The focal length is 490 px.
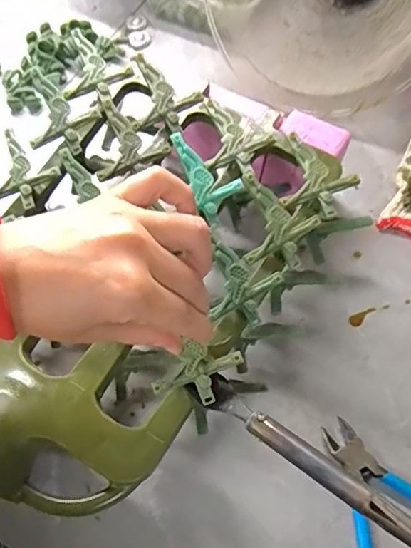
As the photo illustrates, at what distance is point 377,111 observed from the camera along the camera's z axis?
542 mm

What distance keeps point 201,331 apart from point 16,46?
452 millimetres

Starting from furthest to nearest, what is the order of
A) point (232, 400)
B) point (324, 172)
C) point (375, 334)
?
1. point (375, 334)
2. point (324, 172)
3. point (232, 400)

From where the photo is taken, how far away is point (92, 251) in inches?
9.28

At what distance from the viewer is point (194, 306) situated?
27.8 cm

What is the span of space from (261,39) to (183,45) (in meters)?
0.100

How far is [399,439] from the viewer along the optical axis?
36.1 centimetres

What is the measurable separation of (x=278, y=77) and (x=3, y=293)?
385 millimetres

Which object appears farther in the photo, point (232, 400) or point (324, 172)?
point (324, 172)

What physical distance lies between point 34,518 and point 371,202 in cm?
39.0

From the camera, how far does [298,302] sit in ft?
1.355

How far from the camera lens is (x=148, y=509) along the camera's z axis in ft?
1.065

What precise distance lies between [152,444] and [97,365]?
0.065m

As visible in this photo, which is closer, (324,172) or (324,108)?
(324,172)

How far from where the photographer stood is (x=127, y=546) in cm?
31.2

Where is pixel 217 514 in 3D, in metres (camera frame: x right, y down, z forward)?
(0.008, 0.173, 0.327)

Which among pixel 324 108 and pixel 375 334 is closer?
pixel 375 334

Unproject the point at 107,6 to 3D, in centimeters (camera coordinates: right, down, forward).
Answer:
(-12.8, -32.4, 65.2)

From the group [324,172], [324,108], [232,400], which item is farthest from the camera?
[324,108]

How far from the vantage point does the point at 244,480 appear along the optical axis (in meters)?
0.338

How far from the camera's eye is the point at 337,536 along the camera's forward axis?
12.57 inches

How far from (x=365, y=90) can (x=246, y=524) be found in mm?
387

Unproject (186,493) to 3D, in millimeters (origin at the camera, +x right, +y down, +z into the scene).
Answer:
(-14, 161, 333)
